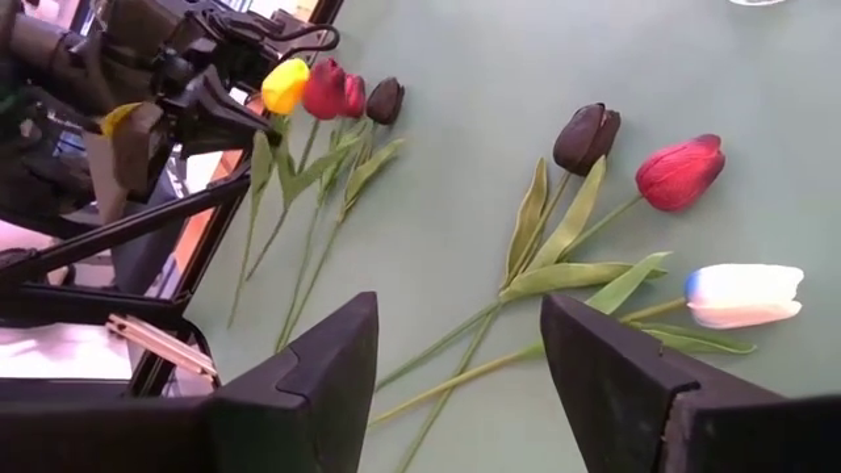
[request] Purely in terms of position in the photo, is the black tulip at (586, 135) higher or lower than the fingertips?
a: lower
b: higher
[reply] b
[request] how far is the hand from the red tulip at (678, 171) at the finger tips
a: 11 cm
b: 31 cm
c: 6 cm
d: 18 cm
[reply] d
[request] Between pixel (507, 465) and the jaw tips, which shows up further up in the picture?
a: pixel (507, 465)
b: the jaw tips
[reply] b
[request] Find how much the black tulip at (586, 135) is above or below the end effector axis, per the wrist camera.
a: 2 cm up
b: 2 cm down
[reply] a
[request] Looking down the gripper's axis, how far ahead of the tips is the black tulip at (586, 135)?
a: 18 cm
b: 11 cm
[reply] a
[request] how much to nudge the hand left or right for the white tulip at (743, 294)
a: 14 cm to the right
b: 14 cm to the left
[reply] a
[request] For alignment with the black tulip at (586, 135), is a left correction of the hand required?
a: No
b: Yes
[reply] a
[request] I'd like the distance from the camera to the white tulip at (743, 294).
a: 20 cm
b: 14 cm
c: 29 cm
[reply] a
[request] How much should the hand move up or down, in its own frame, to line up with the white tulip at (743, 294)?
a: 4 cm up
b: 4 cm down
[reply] b
